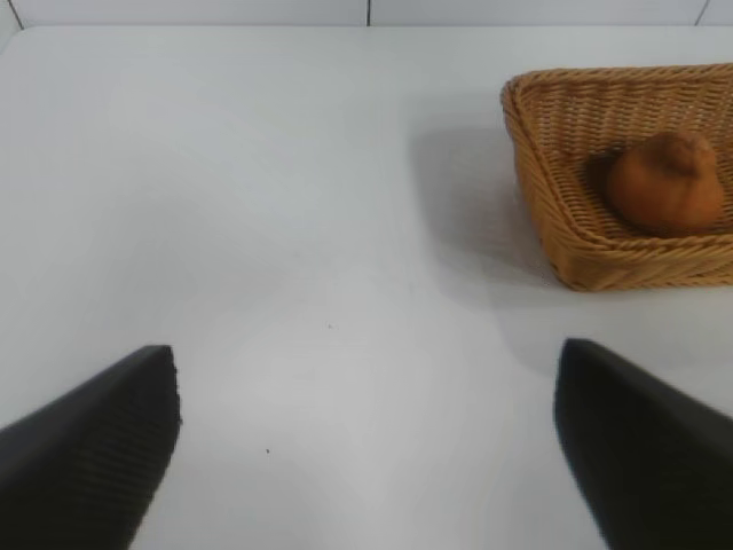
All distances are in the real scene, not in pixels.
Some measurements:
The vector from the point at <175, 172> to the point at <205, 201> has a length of 47 mm.
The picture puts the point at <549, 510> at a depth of 351 mm.
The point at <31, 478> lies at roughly 73 mm from the camera.
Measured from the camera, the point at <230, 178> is 519 mm away.
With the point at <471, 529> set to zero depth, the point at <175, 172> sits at 178 mm.
